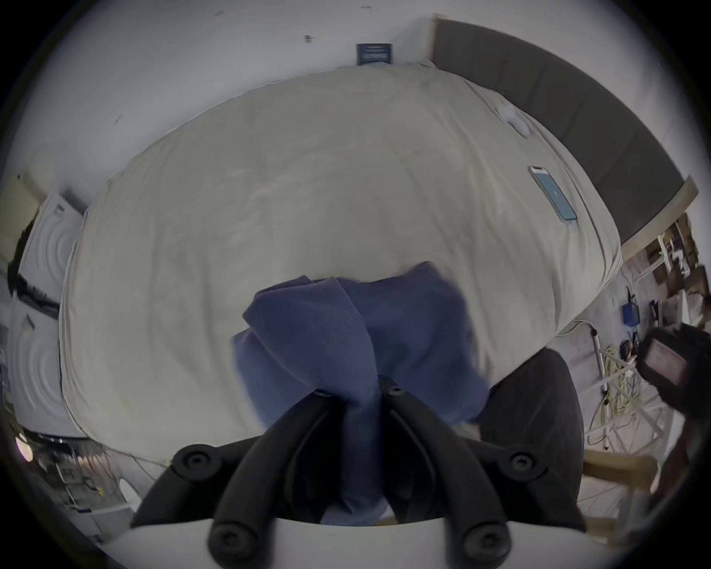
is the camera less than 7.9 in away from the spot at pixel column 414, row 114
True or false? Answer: False
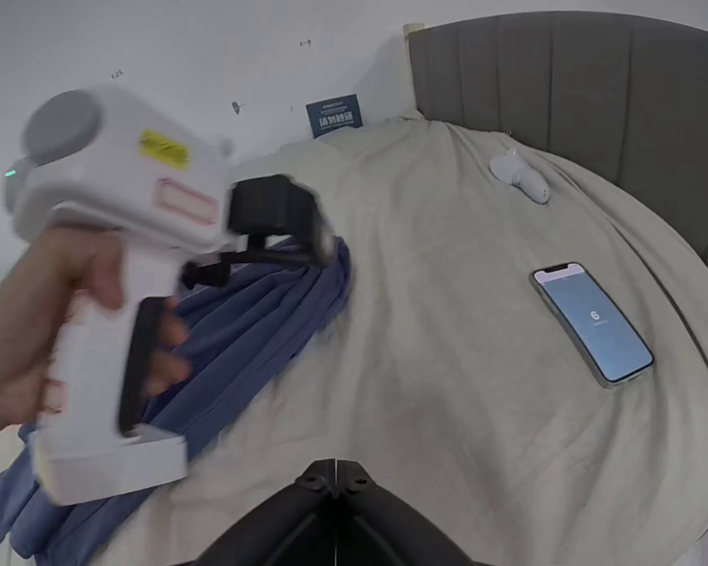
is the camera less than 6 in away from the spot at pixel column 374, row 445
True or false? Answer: False
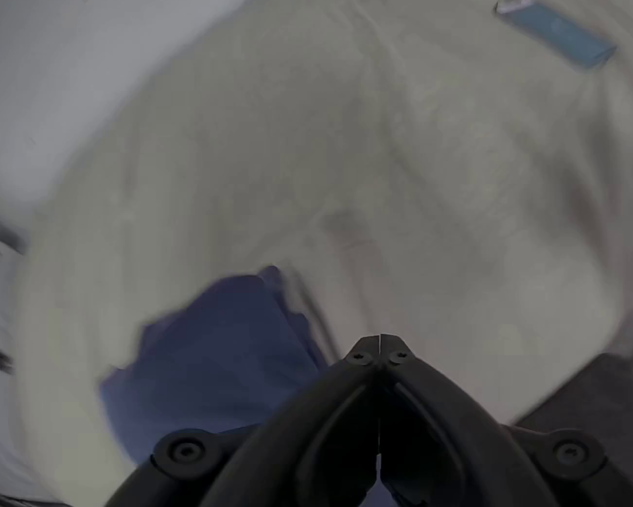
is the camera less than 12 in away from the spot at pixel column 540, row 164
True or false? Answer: True
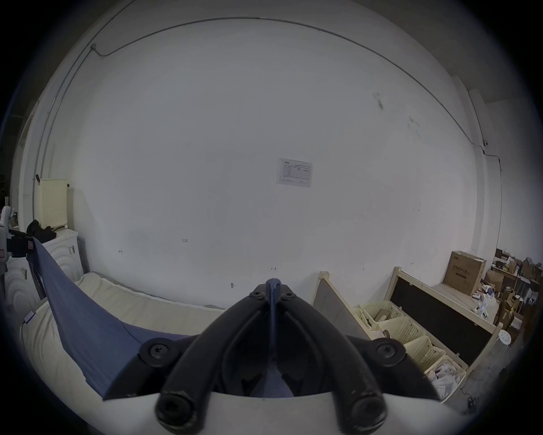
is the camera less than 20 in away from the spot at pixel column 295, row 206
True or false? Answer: False
